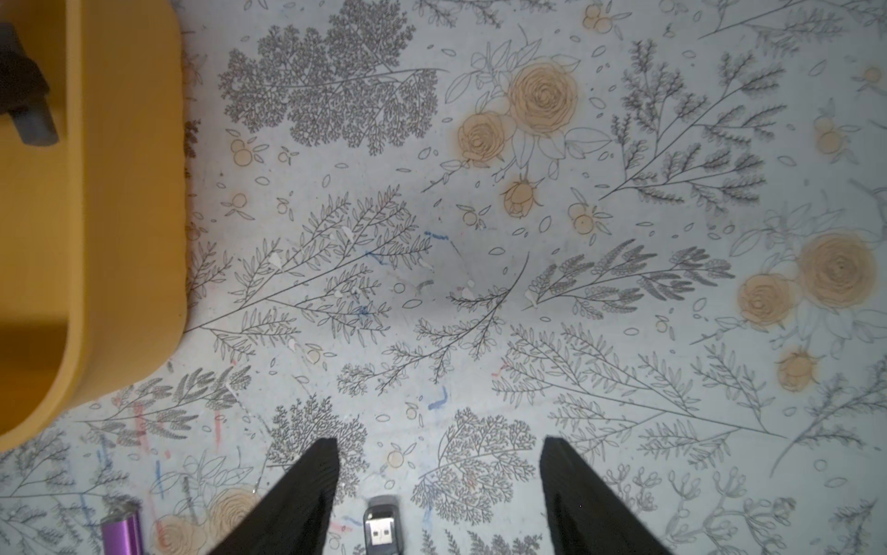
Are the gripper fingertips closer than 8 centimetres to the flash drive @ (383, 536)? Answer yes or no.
No
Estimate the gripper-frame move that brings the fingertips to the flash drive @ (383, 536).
Left by 3.1 centimetres / down by 10.7 centimetres / forward by 3.0 centimetres
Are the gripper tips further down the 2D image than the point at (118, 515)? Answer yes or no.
No
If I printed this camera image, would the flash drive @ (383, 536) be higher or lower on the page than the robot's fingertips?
Lower
